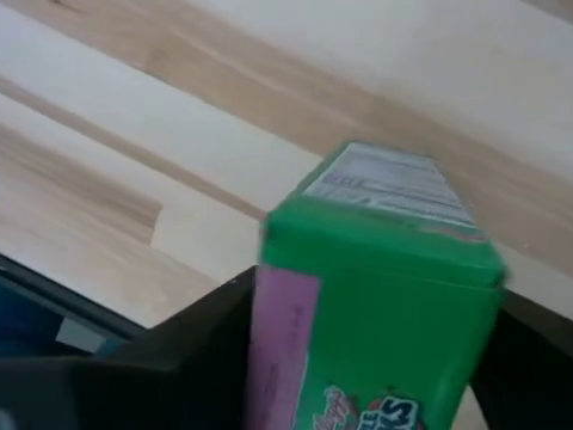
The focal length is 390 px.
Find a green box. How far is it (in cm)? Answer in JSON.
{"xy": [379, 299], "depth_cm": 6.4}
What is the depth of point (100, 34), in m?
0.194
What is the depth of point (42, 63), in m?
0.206
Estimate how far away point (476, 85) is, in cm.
16.7
